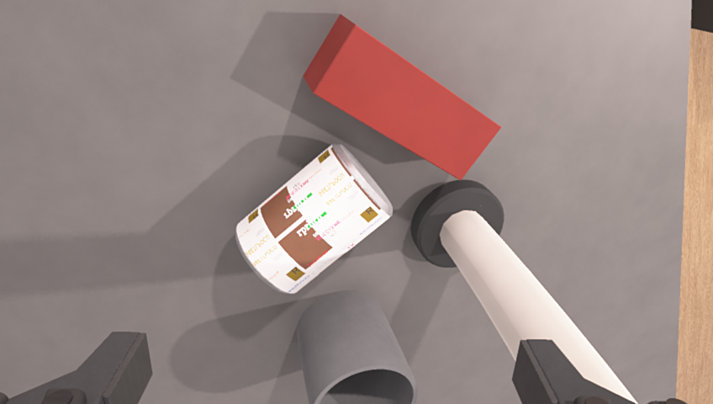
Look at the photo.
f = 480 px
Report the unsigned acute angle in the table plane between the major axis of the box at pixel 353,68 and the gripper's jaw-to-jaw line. 32 deg.
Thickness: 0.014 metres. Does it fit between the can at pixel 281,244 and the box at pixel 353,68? Yes.
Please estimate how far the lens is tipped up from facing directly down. 33 deg.
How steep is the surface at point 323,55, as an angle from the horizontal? 90 deg.
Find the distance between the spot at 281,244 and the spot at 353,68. 0.137 metres.
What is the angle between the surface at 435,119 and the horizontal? 0 deg.
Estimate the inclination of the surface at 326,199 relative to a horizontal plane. 39 deg.
